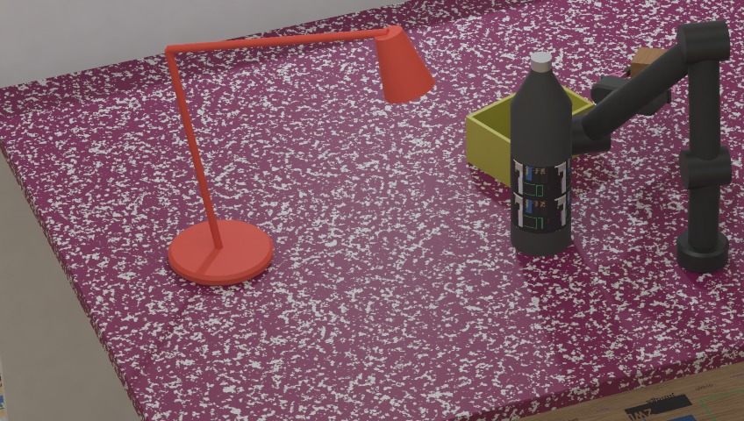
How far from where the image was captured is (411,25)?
521.1cm

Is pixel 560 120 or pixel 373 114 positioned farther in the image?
pixel 373 114

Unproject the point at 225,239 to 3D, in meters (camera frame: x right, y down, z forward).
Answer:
(-0.212, 0.041, 4.691)

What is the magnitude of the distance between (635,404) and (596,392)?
115.4 centimetres

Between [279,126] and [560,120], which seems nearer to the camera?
[560,120]

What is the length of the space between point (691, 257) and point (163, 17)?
1.016m

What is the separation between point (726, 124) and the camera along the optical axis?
4.944 m

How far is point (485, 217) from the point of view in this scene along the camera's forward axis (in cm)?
475.2

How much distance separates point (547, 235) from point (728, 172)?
0.287 meters

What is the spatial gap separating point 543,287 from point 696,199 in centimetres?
25.0

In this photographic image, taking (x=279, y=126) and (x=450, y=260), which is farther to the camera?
(x=279, y=126)

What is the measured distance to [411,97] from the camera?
4370mm

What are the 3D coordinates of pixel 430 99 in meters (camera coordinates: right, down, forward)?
(0.091, -0.173, 5.025)

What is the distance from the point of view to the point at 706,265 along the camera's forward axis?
460.6 cm

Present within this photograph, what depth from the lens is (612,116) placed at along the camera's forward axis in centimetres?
460.4

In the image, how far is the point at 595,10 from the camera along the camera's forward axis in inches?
206.16

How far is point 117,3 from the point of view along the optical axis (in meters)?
5.080

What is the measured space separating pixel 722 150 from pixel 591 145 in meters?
0.210

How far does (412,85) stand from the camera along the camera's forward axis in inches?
171.91

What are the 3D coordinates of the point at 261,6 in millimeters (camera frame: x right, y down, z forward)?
(-177, -328, 5181)

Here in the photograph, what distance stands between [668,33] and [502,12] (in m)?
0.274
